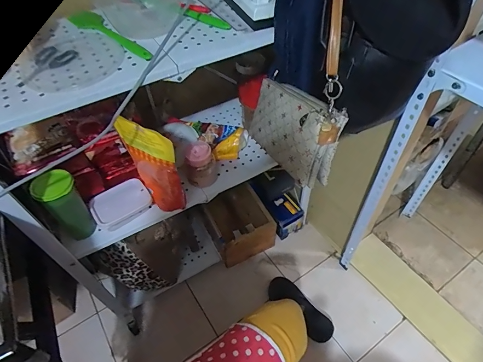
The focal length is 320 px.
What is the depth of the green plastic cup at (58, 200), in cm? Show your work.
Edge pixels: (37, 176), (93, 233)
Actual size ≈ 17.5 cm
Size in the image = sqrt((93 - 37)^2 + (233 - 176)^2) = 80 px
Depth = focal length * actual size / size in the image = 320 * 17.5 / 80 = 70.0 cm
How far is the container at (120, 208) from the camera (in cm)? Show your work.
Edge pixels: (94, 218), (149, 190)
Actual size ≈ 14.9 cm
Size in the image = sqrt((149 - 94)^2 + (218 - 190)^2) = 62 px
Depth = focal length * actual size / size in the image = 320 * 14.9 / 62 = 76.9 cm
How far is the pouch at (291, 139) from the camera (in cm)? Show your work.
Edge pixels: (330, 96), (302, 186)
Actual size ≈ 18.2 cm
Size in the image = sqrt((330 - 302)^2 + (186 - 96)^2) = 94 px
Depth = focal length * actual size / size in the image = 320 * 18.2 / 94 = 62.0 cm
